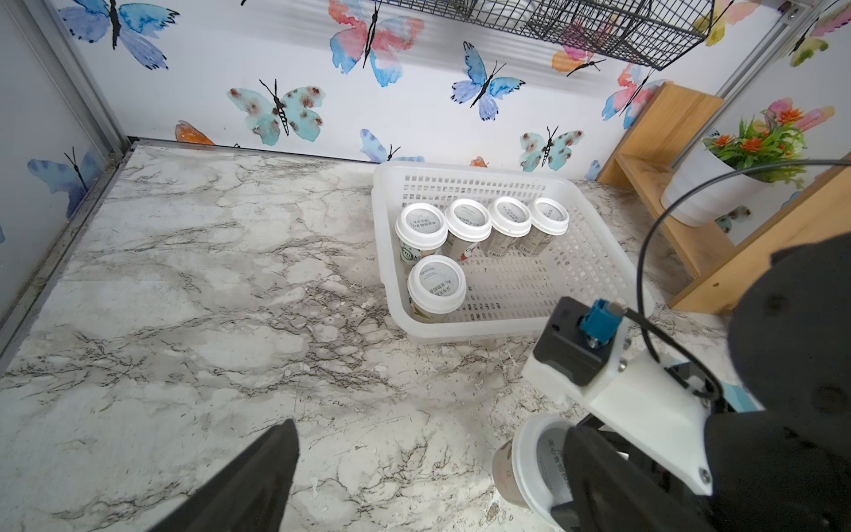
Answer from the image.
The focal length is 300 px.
**Say whether the white perforated basket at <528, 285> is less than 30 inches from the pincer tips.
Options: Yes | No**
Yes

